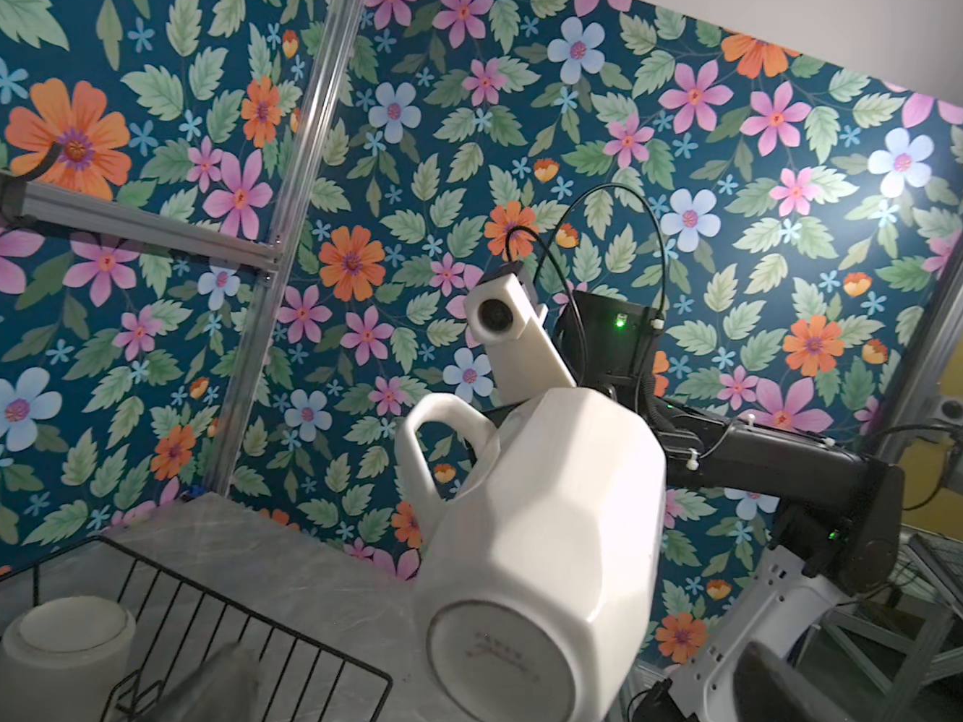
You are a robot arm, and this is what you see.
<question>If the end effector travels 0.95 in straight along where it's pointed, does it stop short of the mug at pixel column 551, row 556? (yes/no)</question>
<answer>Yes</answer>
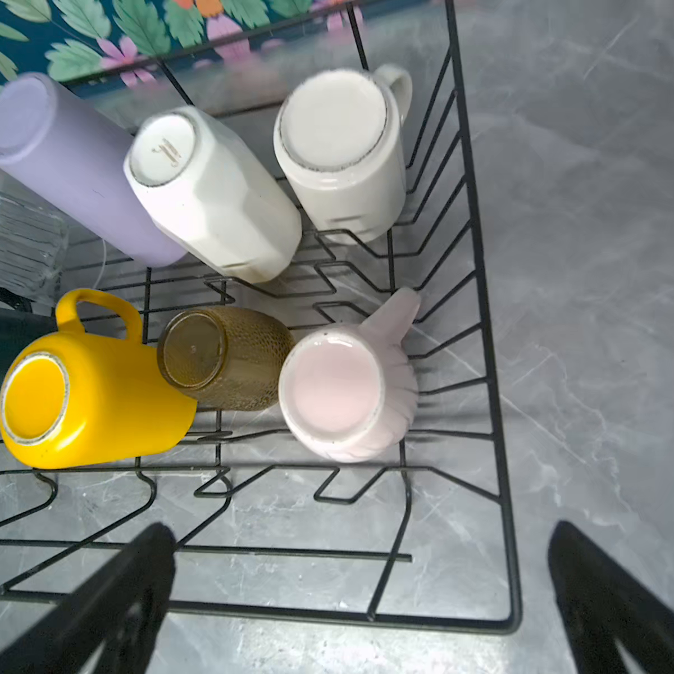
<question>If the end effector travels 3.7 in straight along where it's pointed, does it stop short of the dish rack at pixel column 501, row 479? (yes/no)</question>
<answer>No</answer>
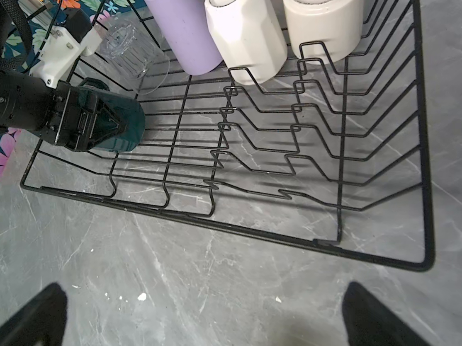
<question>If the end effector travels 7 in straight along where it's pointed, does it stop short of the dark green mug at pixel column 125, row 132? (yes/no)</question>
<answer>Yes</answer>
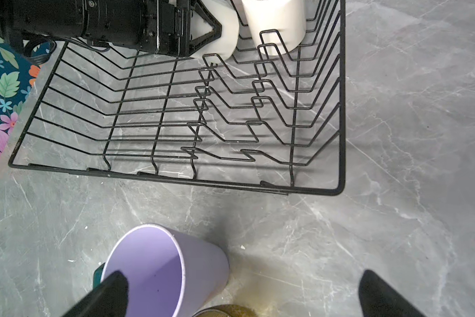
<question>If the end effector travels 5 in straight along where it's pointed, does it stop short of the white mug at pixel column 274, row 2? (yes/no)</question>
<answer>Yes</answer>
